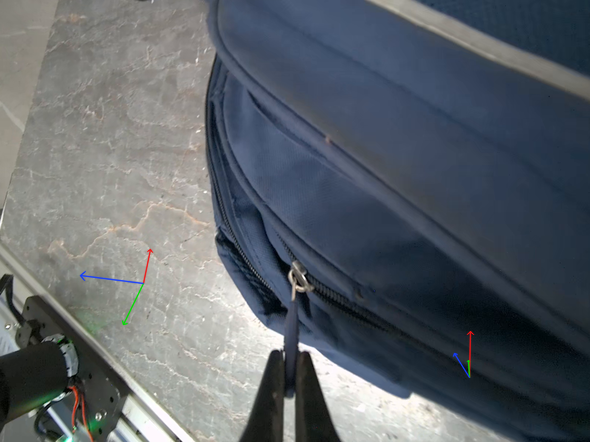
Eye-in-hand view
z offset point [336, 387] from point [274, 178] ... 78 millimeters
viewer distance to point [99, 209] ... 299 millimeters
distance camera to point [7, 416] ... 236 millimeters
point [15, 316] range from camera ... 316 millimeters
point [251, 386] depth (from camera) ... 226 millimeters
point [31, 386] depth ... 256 millimeters
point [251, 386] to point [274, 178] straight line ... 195 millimeters
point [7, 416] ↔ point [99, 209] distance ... 207 millimeters
